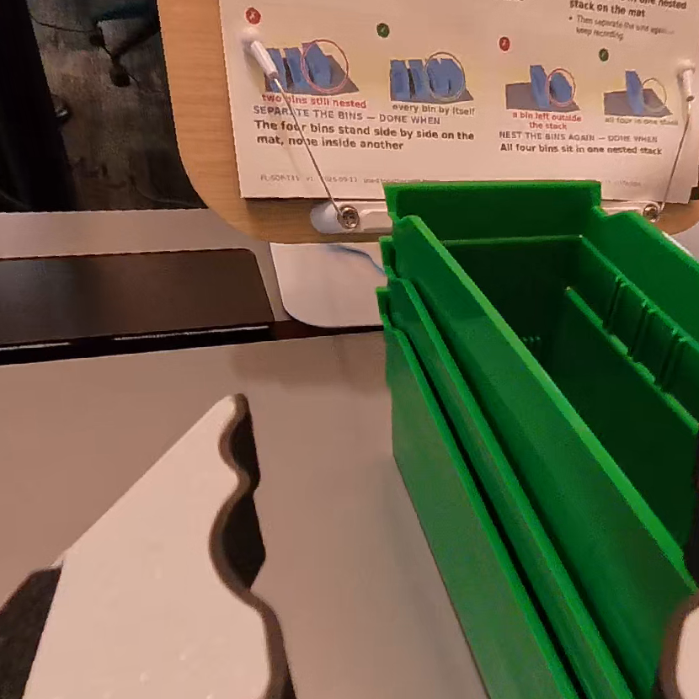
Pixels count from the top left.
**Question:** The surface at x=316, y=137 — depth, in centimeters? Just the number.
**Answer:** 38.0

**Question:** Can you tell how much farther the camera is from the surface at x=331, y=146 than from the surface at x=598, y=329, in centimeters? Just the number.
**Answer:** 8.0

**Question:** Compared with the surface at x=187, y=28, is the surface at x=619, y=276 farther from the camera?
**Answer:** No.

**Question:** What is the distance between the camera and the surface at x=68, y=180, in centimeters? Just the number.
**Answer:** 80.2

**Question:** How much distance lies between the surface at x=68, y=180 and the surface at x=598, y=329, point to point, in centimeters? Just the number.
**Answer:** 65.2

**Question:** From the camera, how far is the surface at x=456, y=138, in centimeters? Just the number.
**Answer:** 39.4

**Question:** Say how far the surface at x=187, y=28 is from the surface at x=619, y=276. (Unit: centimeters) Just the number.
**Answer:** 23.4

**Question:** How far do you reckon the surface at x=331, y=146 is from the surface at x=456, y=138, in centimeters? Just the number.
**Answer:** 7.0

